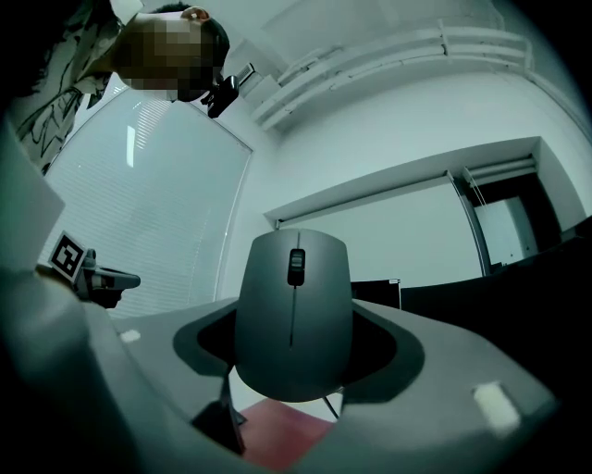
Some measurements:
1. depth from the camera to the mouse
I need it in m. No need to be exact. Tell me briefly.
Roughly 0.07 metres from the viewpoint.
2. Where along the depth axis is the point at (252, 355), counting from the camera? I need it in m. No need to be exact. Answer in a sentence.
The camera is 0.06 metres from the point at (252, 355).
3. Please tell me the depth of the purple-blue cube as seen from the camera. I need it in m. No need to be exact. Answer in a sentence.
No purple-blue cube in view, so I can't say.
